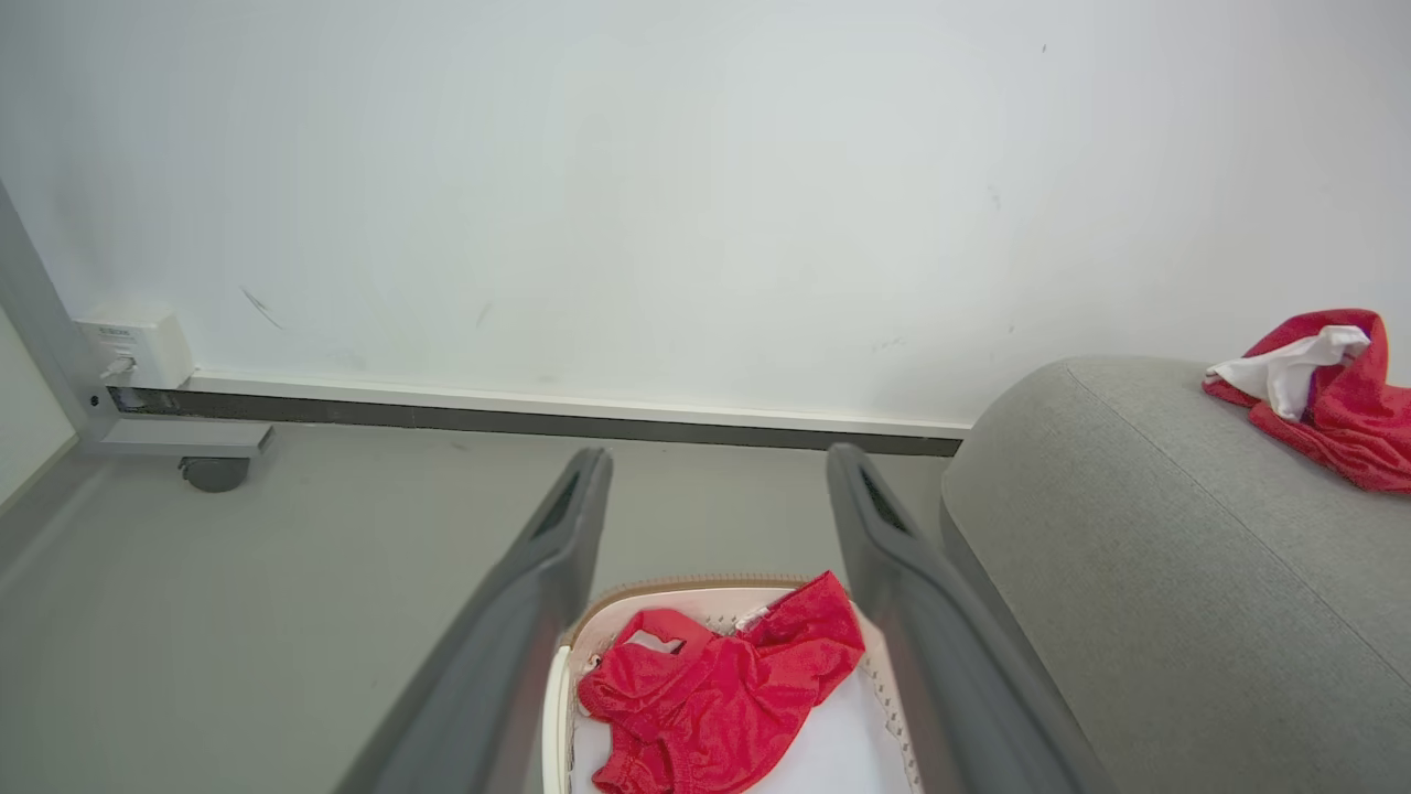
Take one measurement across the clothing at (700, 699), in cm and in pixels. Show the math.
Real size ≈ 22.6 cm
Endpoints: (601, 720), (853, 667)
Size in pixels = sqrt((853 - 601)^2 + (720 - 667)^2) = 258 px
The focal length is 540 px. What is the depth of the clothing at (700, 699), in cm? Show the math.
Distance = focal length * real size / size in pixels = 540 * 22.6 / 258 = 47.3 cm
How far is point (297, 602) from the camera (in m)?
0.543
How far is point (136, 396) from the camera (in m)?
0.651
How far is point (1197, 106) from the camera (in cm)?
64.6
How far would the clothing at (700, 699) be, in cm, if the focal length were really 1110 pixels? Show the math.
Distance = focal length * real size / size in pixels = 1110 * 22.6 / 258 = 97.2 cm
